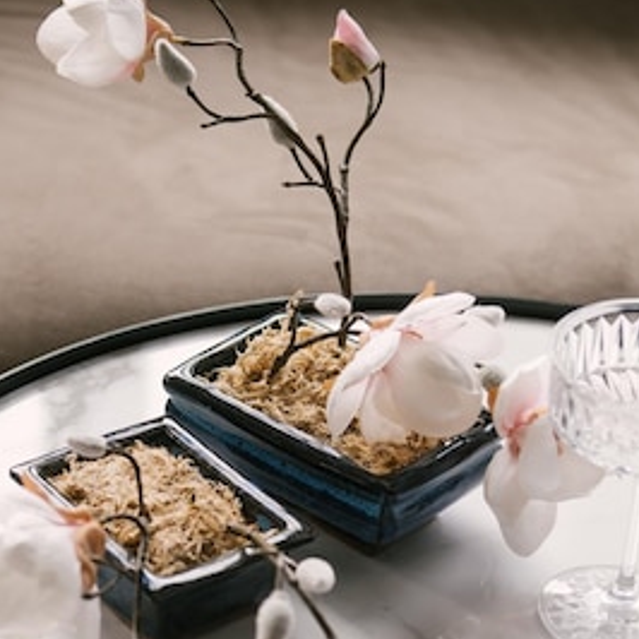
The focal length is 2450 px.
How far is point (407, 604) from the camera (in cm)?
105.3
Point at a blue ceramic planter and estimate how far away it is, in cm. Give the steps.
Location: (323, 462)
Edge pixels: (164, 387), (448, 505)
Size in pixels = √((448 − 164)² + (505 − 387)²) = 308 px
True size ≈ 13.3 cm
Distance = focal length × true size ÷ size in pixels = 2450 × 13.3 ÷ 308 = 105.8 cm
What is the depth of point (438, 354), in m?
0.992
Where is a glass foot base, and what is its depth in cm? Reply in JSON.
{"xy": [620, 618], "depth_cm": 104.1}
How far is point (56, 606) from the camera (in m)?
0.926
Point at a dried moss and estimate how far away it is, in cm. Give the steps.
Location: (311, 395)
Edge pixels: (243, 349), (411, 462)
Size in pixels = √((411 − 243)² + (462 − 349)²) = 202 px
True size ≈ 9.0 cm
Distance = focal length × true size ÷ size in pixels = 2450 × 9.0 ÷ 202 = 109.2 cm
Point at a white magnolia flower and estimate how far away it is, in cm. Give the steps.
Location: (532, 462)
Edge pixels: (529, 363), (532, 551)
Size in pixels = √((532 − 529)² + (551 − 363)²) = 188 px
True size ≈ 7.9 cm
Distance = focal length × true size ÷ size in pixels = 2450 × 7.9 ÷ 188 = 103.0 cm
